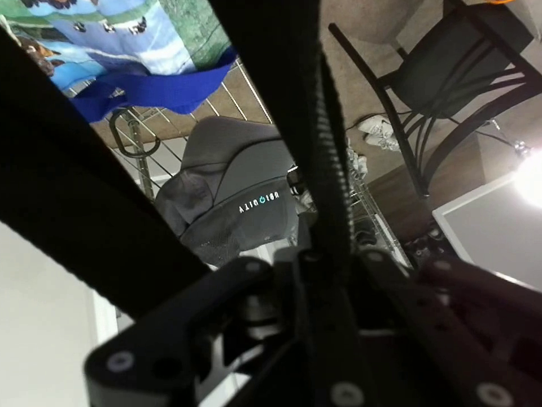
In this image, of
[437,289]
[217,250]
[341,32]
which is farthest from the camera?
[341,32]

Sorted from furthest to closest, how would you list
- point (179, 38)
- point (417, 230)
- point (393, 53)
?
point (417, 230) → point (393, 53) → point (179, 38)

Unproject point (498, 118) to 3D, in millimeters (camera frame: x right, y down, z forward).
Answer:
(603, -224, 1138)

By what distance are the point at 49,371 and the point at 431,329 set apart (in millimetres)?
715

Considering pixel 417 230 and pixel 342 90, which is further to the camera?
pixel 417 230

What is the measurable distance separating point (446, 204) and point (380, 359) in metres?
4.034

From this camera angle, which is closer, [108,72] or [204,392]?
[204,392]

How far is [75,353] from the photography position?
70.6cm

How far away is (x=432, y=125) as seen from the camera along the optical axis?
1.335 metres

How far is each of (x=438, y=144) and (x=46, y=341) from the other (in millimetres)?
1192

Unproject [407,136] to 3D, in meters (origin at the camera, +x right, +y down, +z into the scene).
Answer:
(0.464, -0.228, 1.440)

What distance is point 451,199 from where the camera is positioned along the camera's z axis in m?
3.850

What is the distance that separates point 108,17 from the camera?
369 mm

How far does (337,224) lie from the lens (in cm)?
13.3

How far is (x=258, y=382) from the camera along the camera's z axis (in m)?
0.084

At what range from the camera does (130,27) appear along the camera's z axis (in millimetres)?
384

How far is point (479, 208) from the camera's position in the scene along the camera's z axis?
143.23 inches

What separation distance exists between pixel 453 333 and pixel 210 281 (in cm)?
6.1

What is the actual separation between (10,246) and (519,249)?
11.898ft

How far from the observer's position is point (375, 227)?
2.016m

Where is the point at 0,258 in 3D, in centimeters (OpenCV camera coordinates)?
(-44.3, 8.9, 65.4)

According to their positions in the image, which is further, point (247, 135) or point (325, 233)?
point (247, 135)

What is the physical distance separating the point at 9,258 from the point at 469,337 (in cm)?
75.4
